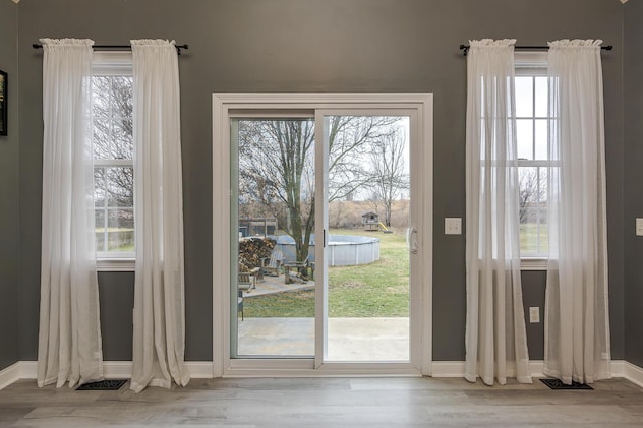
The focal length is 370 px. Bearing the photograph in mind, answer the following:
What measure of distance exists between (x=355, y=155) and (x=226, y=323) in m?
1.63

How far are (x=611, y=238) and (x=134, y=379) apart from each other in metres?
3.67

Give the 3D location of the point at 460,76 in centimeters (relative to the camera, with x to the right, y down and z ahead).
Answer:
(104, -103, 280)

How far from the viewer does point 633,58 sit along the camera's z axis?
2757mm

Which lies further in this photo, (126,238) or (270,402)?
(126,238)

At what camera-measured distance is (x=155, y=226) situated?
2.65m

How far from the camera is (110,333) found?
281cm

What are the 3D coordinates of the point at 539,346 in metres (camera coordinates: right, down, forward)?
(1.66, 1.01, 2.83)

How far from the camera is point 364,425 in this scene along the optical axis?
85.2 inches

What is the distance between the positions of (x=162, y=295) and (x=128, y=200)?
2.59 ft

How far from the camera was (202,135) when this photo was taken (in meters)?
2.81

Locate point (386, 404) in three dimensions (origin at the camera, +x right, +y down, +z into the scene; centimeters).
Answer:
(42, 123, 241)

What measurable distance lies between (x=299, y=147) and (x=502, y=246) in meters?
1.66

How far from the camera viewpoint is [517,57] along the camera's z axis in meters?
2.80

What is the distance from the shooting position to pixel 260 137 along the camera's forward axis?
2898 millimetres

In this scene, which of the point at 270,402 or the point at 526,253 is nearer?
the point at 270,402

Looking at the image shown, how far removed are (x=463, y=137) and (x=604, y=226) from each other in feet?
3.95

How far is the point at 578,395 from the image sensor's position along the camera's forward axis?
2524mm

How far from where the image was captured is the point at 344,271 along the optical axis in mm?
2911

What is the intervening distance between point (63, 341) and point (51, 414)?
52cm
